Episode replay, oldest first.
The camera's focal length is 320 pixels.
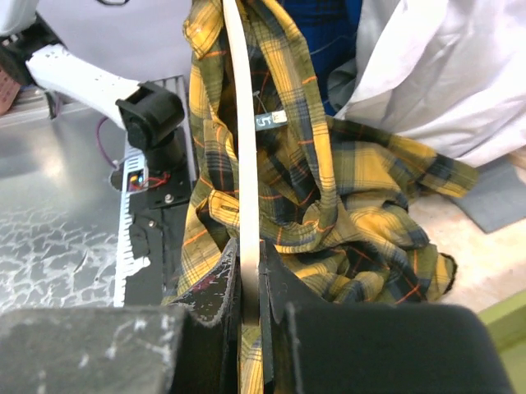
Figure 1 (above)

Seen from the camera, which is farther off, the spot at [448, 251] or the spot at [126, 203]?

The spot at [126, 203].

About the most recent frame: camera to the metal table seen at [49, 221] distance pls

20.5 in.

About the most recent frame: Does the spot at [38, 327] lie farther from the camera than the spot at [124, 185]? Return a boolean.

False

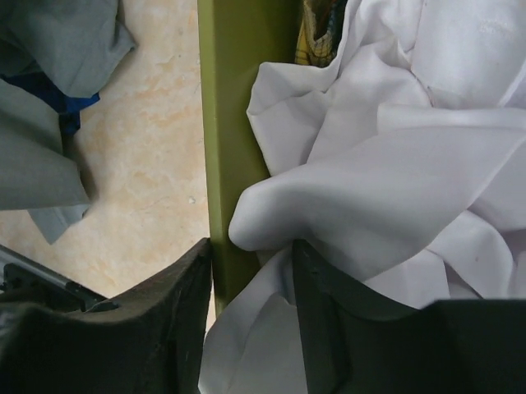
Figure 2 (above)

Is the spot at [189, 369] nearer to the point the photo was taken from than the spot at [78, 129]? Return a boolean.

True

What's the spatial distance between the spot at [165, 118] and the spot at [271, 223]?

10.7 in.

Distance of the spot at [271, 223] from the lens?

5.1 in.

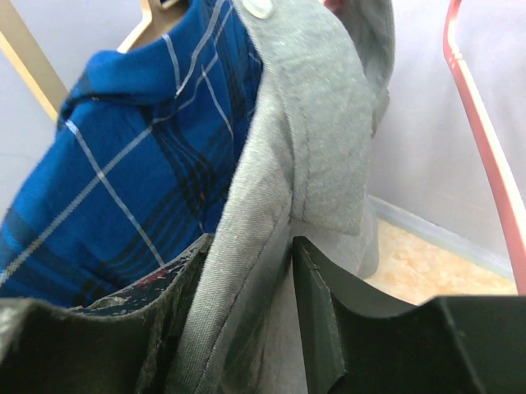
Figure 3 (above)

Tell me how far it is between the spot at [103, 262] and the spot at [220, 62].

7.6 in.

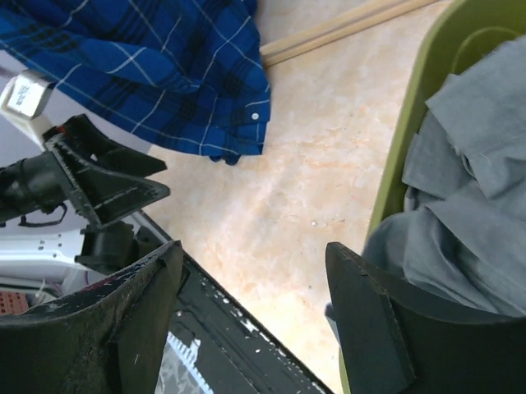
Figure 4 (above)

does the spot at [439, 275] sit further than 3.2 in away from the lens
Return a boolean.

True

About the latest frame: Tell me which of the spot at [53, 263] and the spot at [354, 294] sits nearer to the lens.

The spot at [354, 294].

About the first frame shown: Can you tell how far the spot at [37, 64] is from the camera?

18.7 in.

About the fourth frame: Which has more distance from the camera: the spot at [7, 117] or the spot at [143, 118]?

The spot at [143, 118].

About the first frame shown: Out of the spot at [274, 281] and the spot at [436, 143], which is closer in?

The spot at [274, 281].

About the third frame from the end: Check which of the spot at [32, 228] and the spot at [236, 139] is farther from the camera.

The spot at [32, 228].

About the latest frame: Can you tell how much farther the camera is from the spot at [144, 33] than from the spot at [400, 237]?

9.4 in.

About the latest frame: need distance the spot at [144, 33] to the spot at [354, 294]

19.8 in.

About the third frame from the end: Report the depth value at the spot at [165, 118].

14.0 in.

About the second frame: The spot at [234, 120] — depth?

5.5 in.

